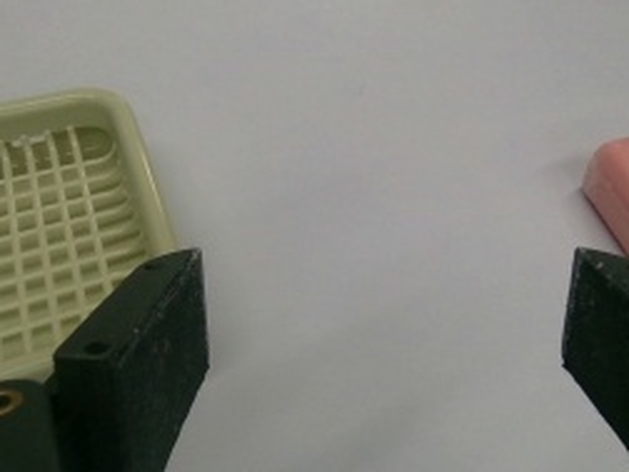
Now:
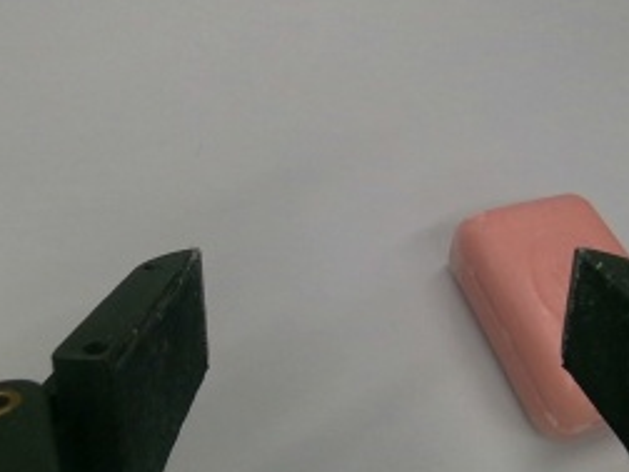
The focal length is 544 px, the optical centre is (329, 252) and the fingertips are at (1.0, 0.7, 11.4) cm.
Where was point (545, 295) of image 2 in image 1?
out of view
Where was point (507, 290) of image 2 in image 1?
out of view
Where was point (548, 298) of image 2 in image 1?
out of view
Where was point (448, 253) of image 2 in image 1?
[583, 174]
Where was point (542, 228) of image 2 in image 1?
out of view
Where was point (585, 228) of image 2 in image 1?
out of view
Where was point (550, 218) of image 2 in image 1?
out of view
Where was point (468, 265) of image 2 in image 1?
[605, 181]
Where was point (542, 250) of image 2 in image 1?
out of view
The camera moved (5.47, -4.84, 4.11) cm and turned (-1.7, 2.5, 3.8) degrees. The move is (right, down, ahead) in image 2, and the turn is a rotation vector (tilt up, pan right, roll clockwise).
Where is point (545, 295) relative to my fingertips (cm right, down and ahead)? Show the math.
Same point in image 1: out of view, so can't triangulate
Estimated depth: about 17.1 cm
Right of the camera = (x - centre x) * depth / focal length = (545 - 329) * 17.1 / 544 = 6.8 cm
Down from the camera = (y - centre y) * depth / focal length = (295 - 252) * 17.1 / 544 = 1.4 cm
Offset = (right, down, depth) - fingertips = (6.8, 1.4, 17.1) - (1.0, 0.7, 11.4) = (5.8, 0.7, 5.7) cm
Between the fingers? no
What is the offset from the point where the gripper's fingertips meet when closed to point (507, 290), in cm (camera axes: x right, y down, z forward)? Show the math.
Same point in image 1: out of view, so can't triangulate
Estimated depth: about 17.4 cm
Right of the camera = (x - centre x) * depth / focal length = (507 - 329) * 17.4 / 544 = 5.7 cm
Down from the camera = (y - centre y) * depth / focal length = (290 - 252) * 17.4 / 544 = 1.2 cm
Offset = (right, down, depth) - fingertips = (5.7, 1.2, 17.4) - (1.0, 0.7, 11.4) = (4.7, 0.5, 6.0) cm
Between the fingers? no
